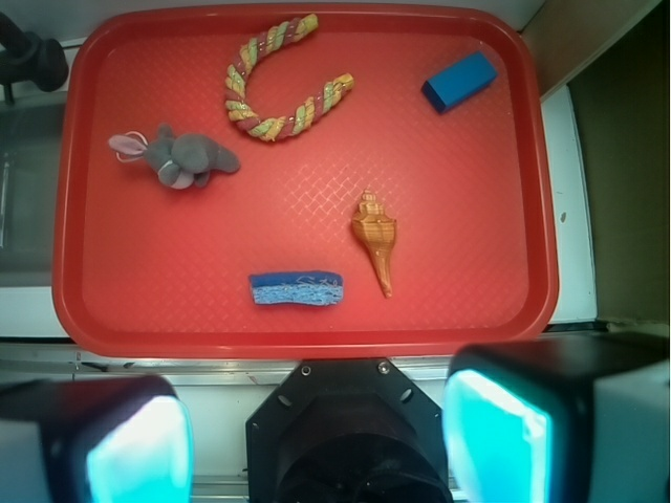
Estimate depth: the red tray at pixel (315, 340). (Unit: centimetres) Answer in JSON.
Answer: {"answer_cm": 27.2}
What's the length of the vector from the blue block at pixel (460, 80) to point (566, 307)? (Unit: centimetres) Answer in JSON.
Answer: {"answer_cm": 22.3}
